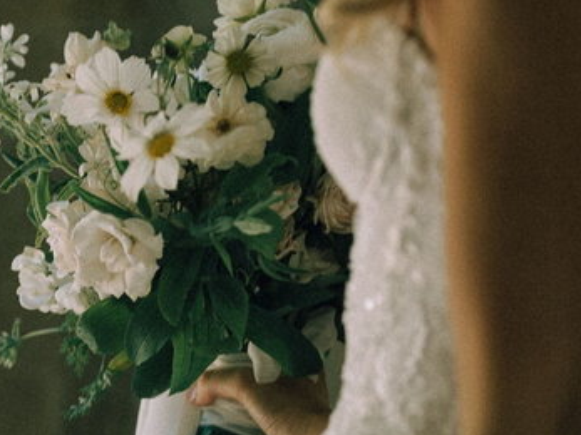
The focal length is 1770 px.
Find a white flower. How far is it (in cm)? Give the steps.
Location: (111, 91)
Edge pixels: (62, 107), (149, 79)
Span in pixels = √((149 − 62)² + (107 − 79)²) = 91 px
Physical span ≈ 6.4 cm
Depth = focal length × physical span / span in pixels = 1770 × 6.4 / 91 = 124.5 cm
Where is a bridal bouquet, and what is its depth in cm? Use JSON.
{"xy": [178, 209], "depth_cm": 128.8}
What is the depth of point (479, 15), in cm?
87.7
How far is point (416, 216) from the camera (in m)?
0.974
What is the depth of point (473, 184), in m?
0.878
